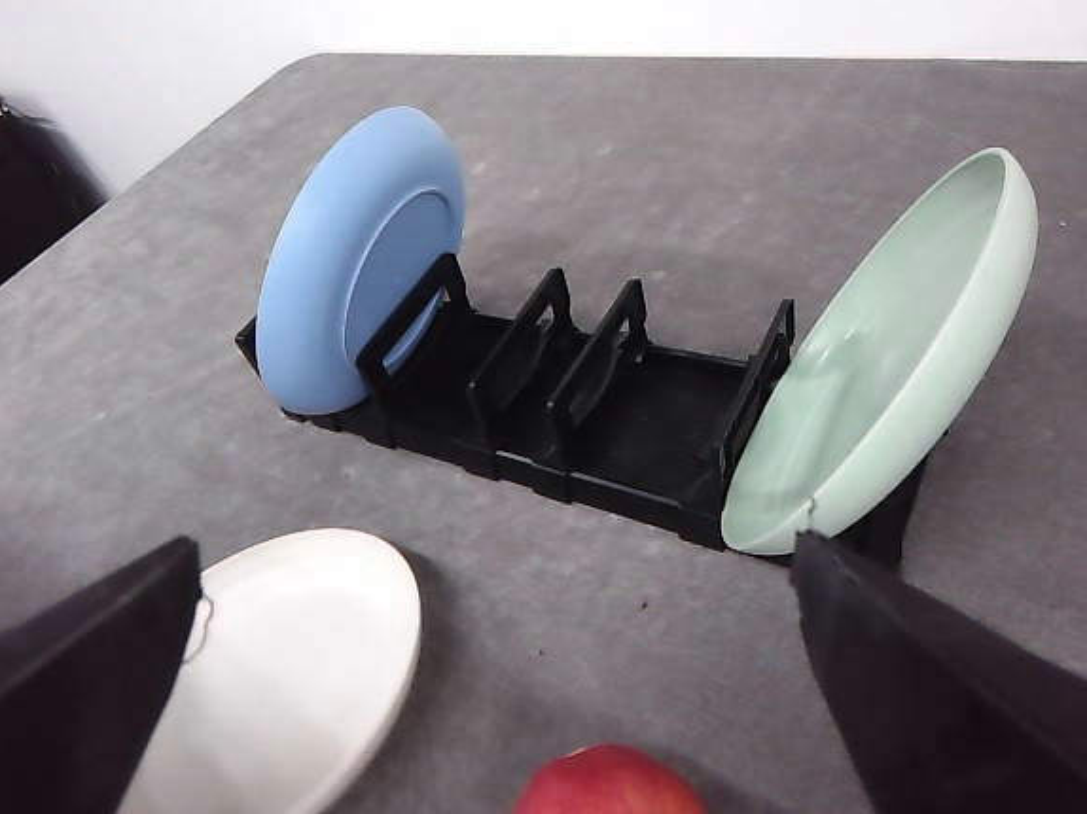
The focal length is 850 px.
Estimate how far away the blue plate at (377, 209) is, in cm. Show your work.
True size ≈ 18.3 cm
Opposite edges: (269, 393), (437, 127)
Apparent size = sqrt((437 - 269)^2 + (393 - 127)^2) = 315 px
Depth = focal length * true size / apparent size = 850 * 18.3 / 315 = 49.4 cm
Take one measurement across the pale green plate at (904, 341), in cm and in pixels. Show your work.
True size ≈ 17.4 cm
Opposite edges: (758, 553), (1023, 170)
Apparent size = sqrt((1023 - 758)^2 + (553 - 170)^2) = 466 px
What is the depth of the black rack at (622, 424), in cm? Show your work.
True size ≈ 22.4 cm
Opposite edges: (392, 313), (754, 425)
Apparent size = sqrt((754 - 392)^2 + (425 - 313)^2) = 379 px
Depth = focal length * true size / apparent size = 850 * 22.4 / 379 = 50.2 cm
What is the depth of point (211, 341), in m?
0.702
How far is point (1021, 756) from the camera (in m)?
0.076
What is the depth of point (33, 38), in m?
1.439
